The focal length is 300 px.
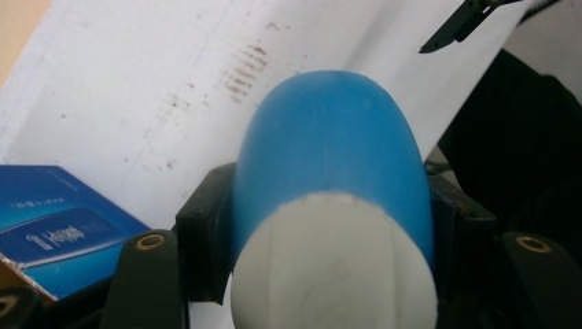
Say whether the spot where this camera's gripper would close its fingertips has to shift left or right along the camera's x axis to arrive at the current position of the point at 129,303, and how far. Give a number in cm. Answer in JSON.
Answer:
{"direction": "left", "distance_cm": 3.7}

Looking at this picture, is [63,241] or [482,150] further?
[482,150]

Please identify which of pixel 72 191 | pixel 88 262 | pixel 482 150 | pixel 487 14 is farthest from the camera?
pixel 482 150

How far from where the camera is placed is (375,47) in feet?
1.153

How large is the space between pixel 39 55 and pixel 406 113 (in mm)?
470

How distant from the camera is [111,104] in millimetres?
376

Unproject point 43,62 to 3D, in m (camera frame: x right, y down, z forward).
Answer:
(-0.318, -0.132, 0.380)

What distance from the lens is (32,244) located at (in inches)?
9.53

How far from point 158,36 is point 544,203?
53.4 centimetres

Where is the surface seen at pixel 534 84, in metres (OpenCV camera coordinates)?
(0.348, -0.114, 0.418)

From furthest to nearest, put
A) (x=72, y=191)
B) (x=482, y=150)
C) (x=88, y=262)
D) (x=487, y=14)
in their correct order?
(x=482, y=150), (x=72, y=191), (x=88, y=262), (x=487, y=14)

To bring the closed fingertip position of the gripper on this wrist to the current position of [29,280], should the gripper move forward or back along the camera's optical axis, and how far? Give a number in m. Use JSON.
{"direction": "forward", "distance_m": 0.102}

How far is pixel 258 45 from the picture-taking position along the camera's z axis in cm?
36.1

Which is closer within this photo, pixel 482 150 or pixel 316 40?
pixel 316 40

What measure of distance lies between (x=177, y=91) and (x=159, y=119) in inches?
1.68

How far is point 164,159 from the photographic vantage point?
37.3 centimetres

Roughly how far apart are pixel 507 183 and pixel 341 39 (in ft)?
1.009

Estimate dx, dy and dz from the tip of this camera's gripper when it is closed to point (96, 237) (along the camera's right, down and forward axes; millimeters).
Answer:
(-205, 67, 184)

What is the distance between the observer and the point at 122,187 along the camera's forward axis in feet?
1.237

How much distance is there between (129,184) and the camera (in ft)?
1.235

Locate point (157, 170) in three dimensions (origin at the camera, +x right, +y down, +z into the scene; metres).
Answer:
(-0.167, 0.008, 0.374)

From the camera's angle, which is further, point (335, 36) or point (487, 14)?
point (335, 36)

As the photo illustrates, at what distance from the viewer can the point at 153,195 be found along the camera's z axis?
14.75 inches

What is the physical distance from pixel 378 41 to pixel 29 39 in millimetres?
442

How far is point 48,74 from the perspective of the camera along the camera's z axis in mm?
380

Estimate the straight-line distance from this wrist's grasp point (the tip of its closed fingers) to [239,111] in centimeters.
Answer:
27.2

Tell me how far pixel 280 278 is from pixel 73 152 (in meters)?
0.433
